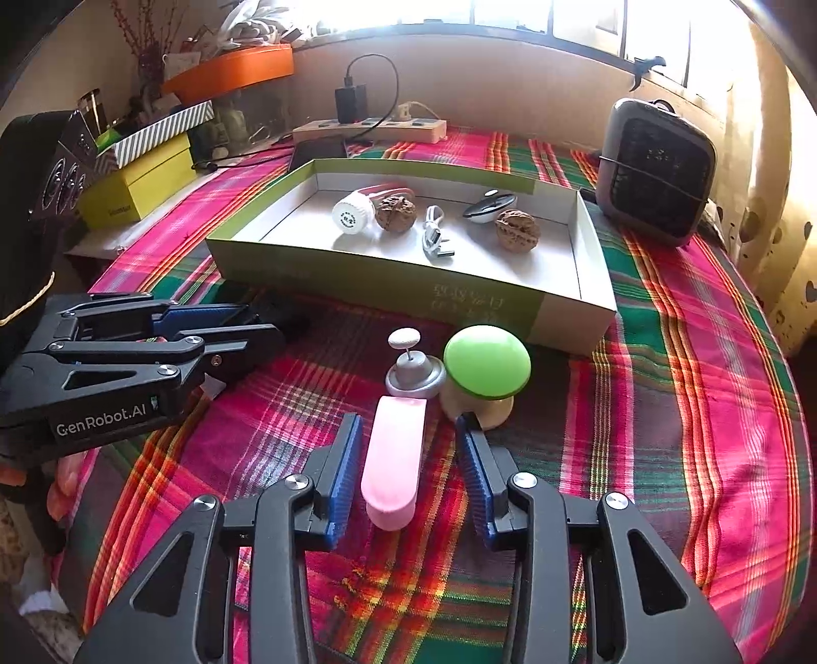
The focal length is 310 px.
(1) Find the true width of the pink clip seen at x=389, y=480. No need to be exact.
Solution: roughly 17 mm
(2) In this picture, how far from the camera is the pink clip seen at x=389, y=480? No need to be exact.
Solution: roughly 90 mm
